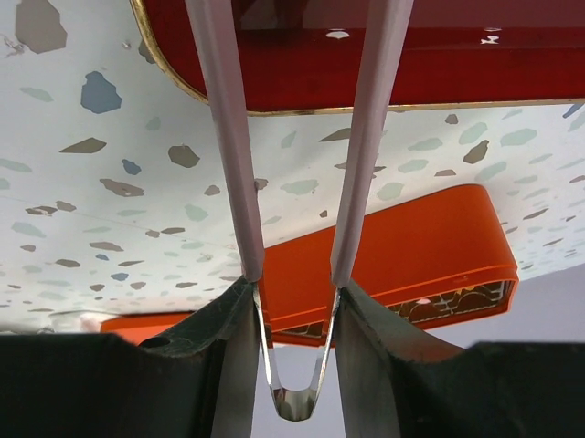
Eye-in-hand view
The range from the camera to point [445, 232] is twenty-one centimetres.
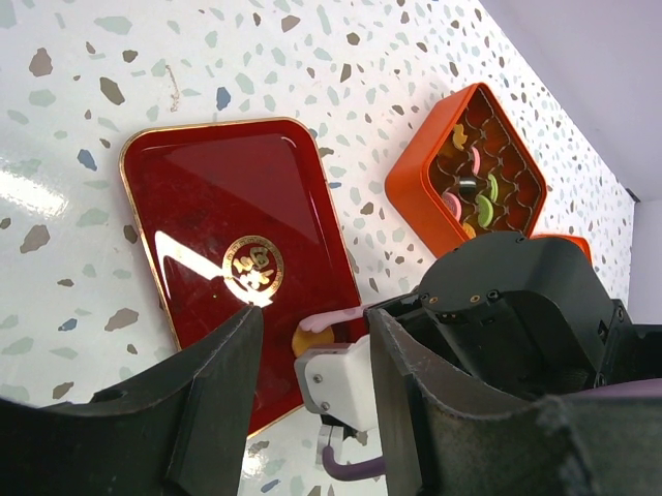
The range from the camera to point [304, 331] is thirty-five centimetres.
